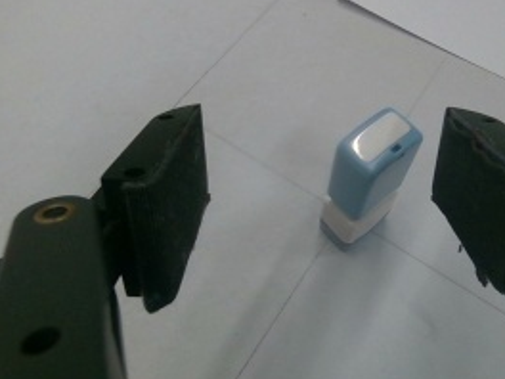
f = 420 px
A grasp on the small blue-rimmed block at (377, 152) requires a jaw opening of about 0.03 m.
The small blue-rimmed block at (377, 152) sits 0.11 m from the camera.
